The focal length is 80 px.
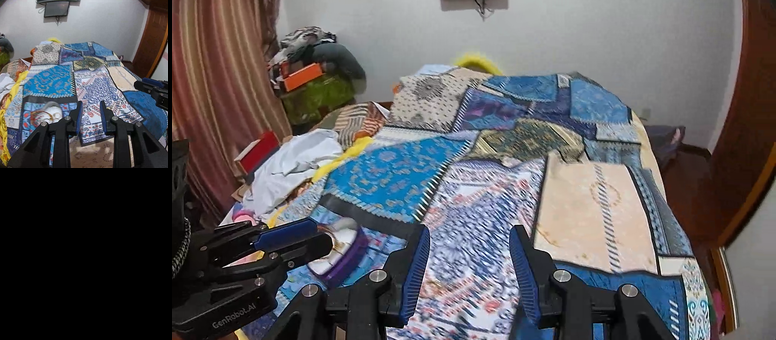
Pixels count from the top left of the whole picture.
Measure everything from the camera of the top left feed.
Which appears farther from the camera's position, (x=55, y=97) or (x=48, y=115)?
(x=55, y=97)

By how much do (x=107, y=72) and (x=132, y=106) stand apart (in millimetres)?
193

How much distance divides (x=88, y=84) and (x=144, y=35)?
218.1cm

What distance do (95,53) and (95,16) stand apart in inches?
39.69

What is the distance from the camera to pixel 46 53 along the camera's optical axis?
1.722 ft

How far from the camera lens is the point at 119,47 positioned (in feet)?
5.37

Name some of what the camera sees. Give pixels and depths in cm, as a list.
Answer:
- jewelry (44,115): 19.0 cm
- white tray (52,111): 20.5 cm

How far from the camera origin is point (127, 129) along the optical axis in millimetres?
60

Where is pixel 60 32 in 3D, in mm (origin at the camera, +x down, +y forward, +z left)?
(-892, 1137, 438)

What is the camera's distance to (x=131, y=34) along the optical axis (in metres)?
1.40

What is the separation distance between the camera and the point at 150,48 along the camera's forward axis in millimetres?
1204

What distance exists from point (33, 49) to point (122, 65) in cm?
81.7

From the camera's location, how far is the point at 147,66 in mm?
1356

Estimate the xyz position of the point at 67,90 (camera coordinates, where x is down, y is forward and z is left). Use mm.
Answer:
(24, 296, 64)

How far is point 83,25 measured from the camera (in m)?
1.14

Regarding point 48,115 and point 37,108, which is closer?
point 48,115

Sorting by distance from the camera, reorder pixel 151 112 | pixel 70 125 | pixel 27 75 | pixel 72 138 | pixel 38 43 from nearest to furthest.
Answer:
pixel 70 125 → pixel 72 138 → pixel 151 112 → pixel 27 75 → pixel 38 43

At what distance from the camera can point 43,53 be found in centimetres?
51.8
